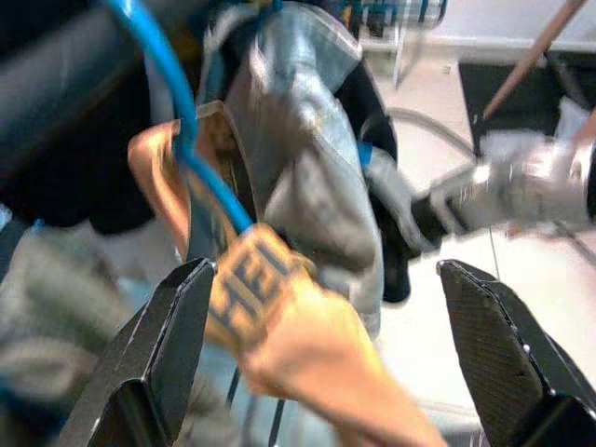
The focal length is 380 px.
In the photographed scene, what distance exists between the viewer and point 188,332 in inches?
3.48

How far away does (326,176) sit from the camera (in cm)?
29.0

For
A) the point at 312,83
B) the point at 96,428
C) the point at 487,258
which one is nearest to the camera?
the point at 96,428

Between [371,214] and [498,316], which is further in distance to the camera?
[371,214]

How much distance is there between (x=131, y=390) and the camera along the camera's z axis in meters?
0.066

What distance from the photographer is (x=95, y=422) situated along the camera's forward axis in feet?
0.200

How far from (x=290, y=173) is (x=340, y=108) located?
0.064m

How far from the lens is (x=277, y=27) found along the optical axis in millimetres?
281

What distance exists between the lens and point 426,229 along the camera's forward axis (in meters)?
0.361

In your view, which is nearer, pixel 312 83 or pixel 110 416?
pixel 110 416

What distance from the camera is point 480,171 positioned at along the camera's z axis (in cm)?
32.2

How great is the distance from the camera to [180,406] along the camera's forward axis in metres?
0.082

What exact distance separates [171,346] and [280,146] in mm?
237

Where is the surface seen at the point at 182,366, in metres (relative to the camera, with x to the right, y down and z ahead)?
(-0.026, 0.032, 0.085)

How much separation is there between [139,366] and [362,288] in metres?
0.274

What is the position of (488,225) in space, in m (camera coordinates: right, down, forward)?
(0.163, 0.003, 0.325)

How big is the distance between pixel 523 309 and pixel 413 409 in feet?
0.372

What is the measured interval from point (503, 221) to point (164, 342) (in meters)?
0.312

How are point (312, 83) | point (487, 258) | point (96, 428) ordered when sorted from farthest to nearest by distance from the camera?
point (487, 258)
point (312, 83)
point (96, 428)

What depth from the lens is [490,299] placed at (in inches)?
3.36

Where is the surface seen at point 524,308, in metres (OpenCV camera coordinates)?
(0.049, 0.019, 0.081)

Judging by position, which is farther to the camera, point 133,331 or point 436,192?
point 436,192
